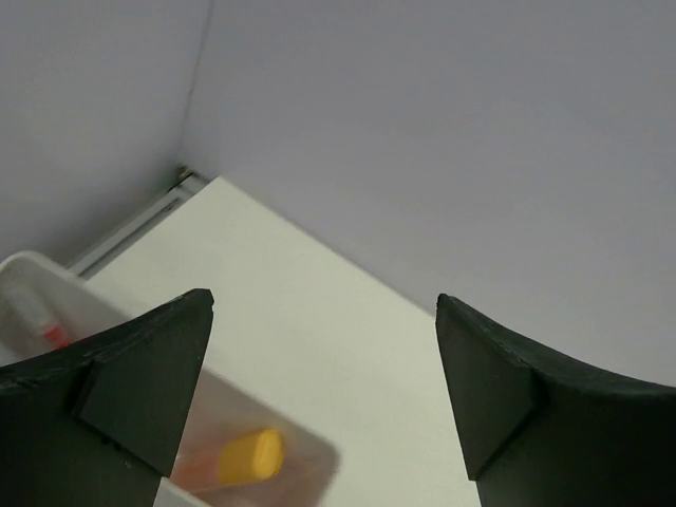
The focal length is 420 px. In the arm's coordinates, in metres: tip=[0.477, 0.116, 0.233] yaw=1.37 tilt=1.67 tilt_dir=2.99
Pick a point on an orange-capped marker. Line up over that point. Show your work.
Orange-capped marker: at (238, 459)
Spot straight below the gripper: (246, 403)
Error right in the image ≈ 0.007 m
Error up in the image ≈ -0.019 m
Image right, in the arm's axes = (cos(yaw), sin(yaw)) = (cos(1.37), sin(1.37)) = (0.199, 0.980)
Image up, in the arm's axes = (-sin(yaw), cos(yaw)) = (-0.980, 0.199)
Move = error right × image right + error up × image up = 0.007 × (0.199, 0.980) + (-0.019) × (-0.980, 0.199) = (0.020, 0.003) m
Goal = tip + move = (0.477, 0.116) + (0.020, 0.003) = (0.497, 0.119) m
Length of the move = √(0.020² + 0.003²) = 0.02022 m
Already lined up (within 0.02 m)? 0.02022 ≥ 0.02, so no
